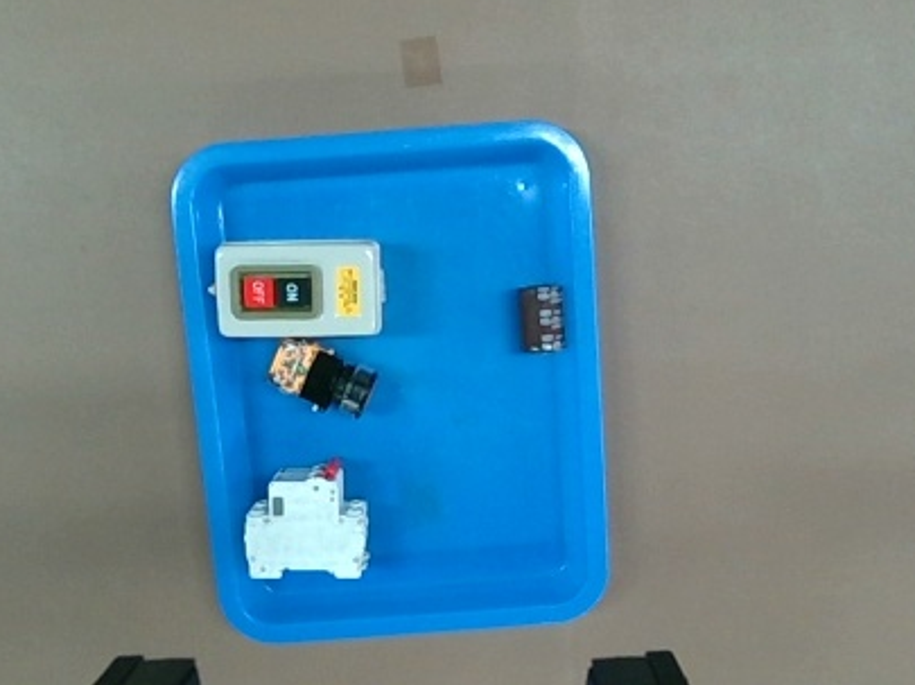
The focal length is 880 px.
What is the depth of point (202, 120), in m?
0.57
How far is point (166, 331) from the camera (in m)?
0.59
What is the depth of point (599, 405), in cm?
58.0
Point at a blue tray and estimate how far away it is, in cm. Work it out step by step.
Pixel: (568, 500)
Opposite edges: (375, 131), (412, 634)
Apparent size = sqrt((412 - 375)^2 + (634 - 131)^2) = 504 px
Actual size ≈ 33.6 cm
Depth = focal length * actual size / apparent size = 880 * 33.6 / 504 = 58.7 cm
